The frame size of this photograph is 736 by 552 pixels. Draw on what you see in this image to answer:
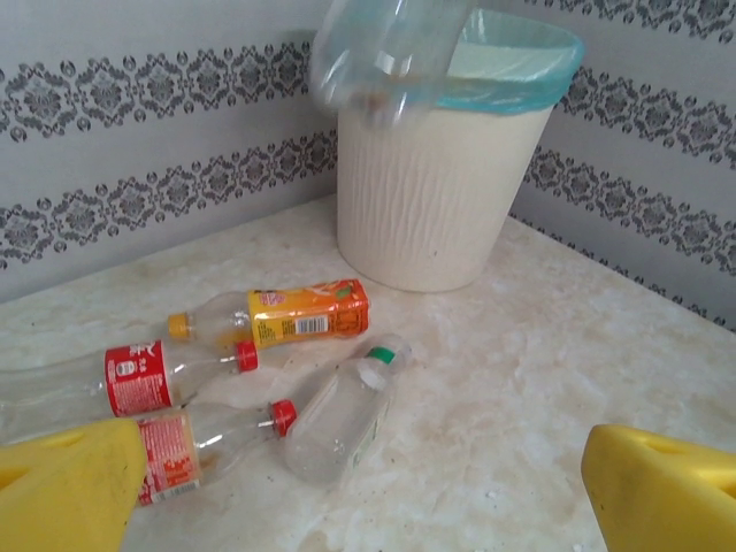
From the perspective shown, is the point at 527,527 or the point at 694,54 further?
the point at 694,54

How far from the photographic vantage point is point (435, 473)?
39.5 cm

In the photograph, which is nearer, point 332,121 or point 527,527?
point 527,527

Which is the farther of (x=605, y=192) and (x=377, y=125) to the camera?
(x=605, y=192)

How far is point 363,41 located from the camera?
0.443 meters

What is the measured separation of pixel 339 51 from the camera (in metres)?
0.479

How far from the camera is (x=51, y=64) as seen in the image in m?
0.433

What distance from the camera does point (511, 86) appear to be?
0.421 meters

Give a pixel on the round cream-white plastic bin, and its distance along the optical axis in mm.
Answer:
(437, 207), 509 mm

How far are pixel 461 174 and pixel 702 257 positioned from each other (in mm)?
431

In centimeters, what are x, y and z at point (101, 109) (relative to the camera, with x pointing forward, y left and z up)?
(48.3, 27.9, 18.3)

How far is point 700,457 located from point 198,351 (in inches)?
15.99

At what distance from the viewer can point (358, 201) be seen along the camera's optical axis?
56.0 cm

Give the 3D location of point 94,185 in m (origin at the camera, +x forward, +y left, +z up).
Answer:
(0.516, 0.305, 0.108)

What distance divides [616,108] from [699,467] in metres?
0.728

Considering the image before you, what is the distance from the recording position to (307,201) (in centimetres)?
77.1

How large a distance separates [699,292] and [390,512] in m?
0.596

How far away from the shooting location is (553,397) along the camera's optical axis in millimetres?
475
